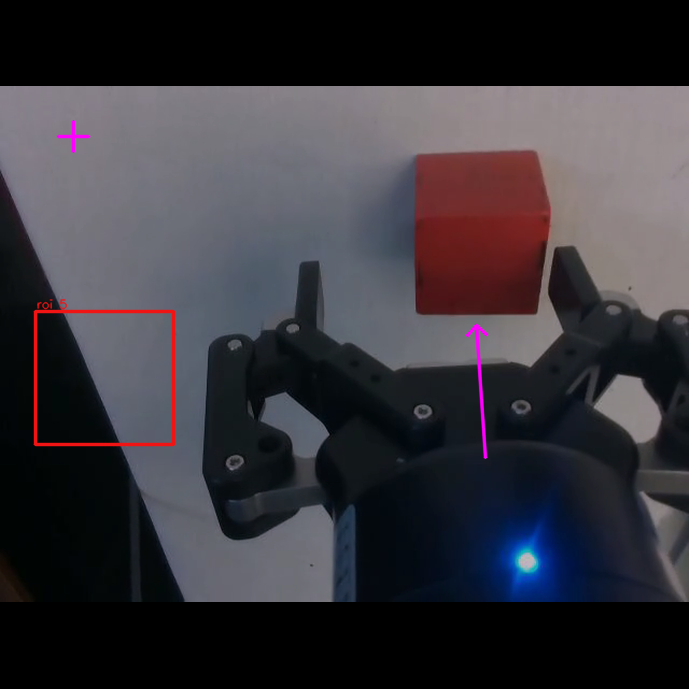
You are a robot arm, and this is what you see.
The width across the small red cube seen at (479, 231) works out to 5 centimetres.
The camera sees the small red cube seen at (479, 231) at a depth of 25 centimetres.
